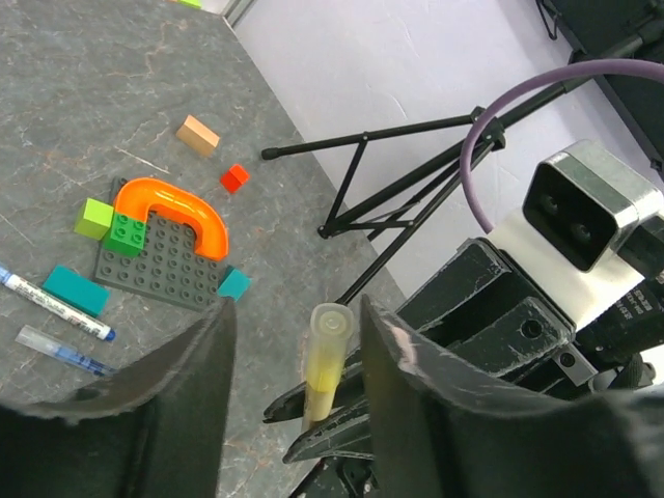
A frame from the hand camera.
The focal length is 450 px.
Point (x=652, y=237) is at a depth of 17.4 cm.
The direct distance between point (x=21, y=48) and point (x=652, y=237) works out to 57.4 cm.
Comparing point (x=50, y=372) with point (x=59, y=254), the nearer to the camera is point (x=50, y=372).
